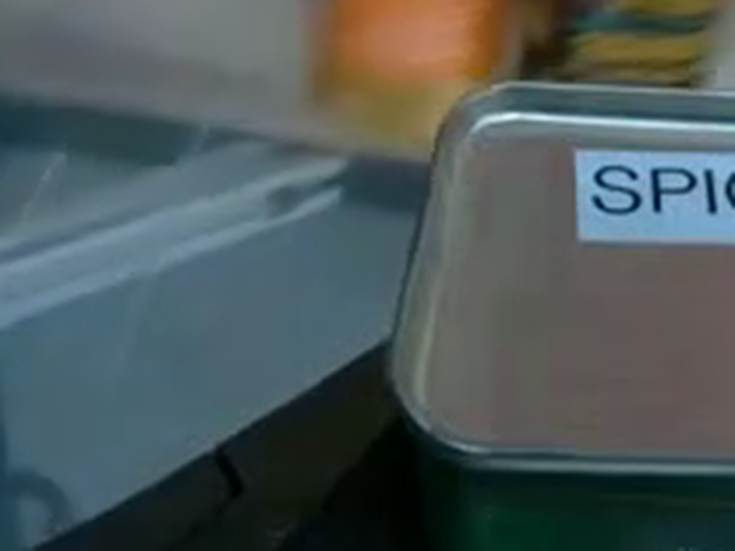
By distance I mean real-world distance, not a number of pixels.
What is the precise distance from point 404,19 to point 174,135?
0.379 feet

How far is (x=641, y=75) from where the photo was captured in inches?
10.14

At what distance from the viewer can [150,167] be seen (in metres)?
0.367

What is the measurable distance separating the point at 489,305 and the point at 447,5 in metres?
0.194

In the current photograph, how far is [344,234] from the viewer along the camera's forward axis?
1.218 ft

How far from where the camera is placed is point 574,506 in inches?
2.82

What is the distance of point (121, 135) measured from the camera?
0.362 metres

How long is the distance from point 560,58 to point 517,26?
0.050 feet

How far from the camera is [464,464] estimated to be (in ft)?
0.230

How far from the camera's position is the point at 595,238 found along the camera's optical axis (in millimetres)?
78

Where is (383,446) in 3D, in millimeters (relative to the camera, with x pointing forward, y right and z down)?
(82, 2, 12)

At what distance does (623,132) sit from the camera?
0.083 metres

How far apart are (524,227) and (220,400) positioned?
1.183 ft

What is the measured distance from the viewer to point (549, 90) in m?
0.085

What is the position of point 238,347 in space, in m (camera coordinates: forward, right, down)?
(0.413, -0.040, 0.023)

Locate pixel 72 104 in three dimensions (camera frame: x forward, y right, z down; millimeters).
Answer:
(359, -82, -51)
